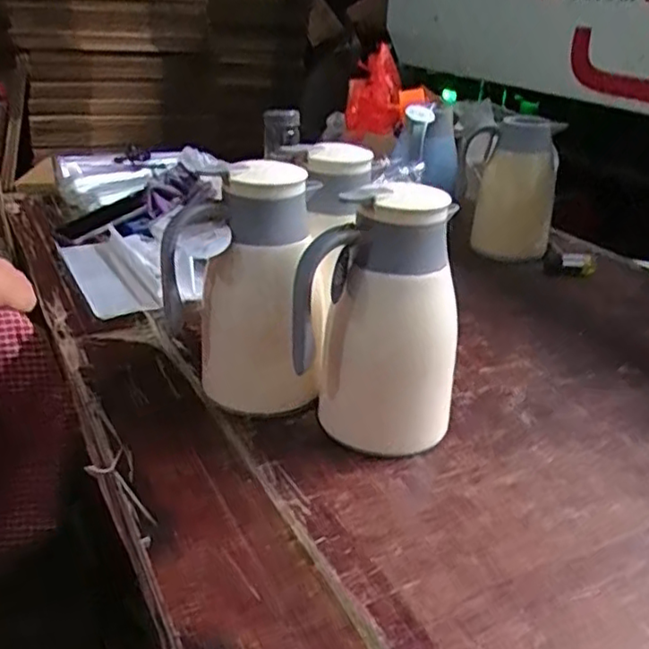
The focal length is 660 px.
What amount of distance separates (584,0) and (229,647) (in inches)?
86.35

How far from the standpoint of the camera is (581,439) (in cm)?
70.1

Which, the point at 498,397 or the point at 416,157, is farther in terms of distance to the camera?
the point at 416,157

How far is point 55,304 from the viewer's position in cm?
88.2

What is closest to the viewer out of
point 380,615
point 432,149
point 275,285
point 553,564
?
point 380,615

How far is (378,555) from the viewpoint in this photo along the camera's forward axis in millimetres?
542

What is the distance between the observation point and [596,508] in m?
0.61

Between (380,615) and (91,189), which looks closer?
(380,615)

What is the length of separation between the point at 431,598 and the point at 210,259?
1.198 ft

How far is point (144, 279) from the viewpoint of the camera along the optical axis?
1.04m

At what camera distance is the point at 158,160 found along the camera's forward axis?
1348 millimetres

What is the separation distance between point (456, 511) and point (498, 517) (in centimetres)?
3.6

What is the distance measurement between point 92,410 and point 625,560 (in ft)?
1.72

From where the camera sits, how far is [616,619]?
50.2cm

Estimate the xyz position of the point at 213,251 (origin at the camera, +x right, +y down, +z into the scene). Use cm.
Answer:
(-10.7, -7.1, 63.7)

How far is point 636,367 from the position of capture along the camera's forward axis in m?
0.86

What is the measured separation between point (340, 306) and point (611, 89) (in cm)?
177.7

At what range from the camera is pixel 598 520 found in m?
0.59

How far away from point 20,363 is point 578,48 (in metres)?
1.91

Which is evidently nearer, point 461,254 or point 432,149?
point 461,254

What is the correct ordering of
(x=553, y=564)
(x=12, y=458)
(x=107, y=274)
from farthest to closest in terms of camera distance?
(x=107, y=274) > (x=12, y=458) > (x=553, y=564)

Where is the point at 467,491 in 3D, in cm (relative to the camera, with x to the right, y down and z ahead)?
(13.4, 15.5, 62.2)

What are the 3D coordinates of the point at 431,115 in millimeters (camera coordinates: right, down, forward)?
(192, -373, 1183)
